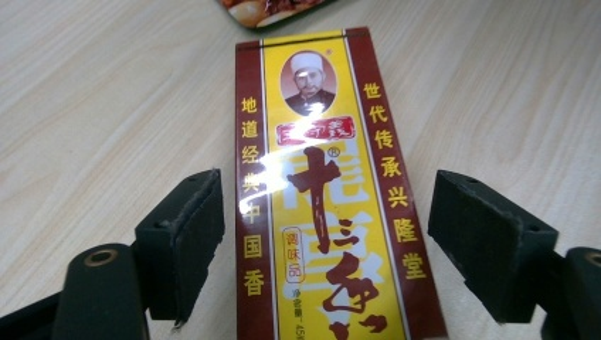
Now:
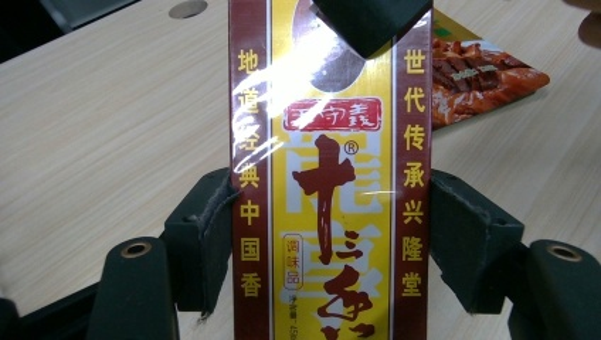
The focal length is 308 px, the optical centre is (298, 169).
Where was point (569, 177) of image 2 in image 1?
[496, 27]
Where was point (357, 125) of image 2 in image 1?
moved
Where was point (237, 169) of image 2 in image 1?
moved
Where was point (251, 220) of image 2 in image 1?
moved
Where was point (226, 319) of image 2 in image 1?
hidden
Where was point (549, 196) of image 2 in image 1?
[476, 50]
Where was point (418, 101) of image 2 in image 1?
moved
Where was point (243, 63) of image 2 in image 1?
moved
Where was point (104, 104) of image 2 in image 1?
out of view
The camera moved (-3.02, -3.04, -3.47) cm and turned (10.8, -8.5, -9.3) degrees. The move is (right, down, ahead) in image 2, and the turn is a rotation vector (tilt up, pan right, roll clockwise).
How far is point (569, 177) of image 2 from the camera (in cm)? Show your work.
In image 1: (496, 27)
Lens distortion: small
Corrected for the turn = (496, 27) rotated by (-10.8, 8.5, 9.3) degrees = (571, 119)
Disparity in y = 119 - 177 = -58 px
Pixels from centre = 119 - 169 = -50 px
Depth = (focal length * move down - pixels from centre * move ahead) / disparity = (308 * (-3.04) - (-50) * (-3.47)) / (-58) = (-936.32 - 173.5) / (-58) = -1109.82 / (-58) = 19.1 cm
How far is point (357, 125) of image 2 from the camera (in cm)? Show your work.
In image 1: it moved, so can't triangulate
Depth by eye ≈ 8.6 cm
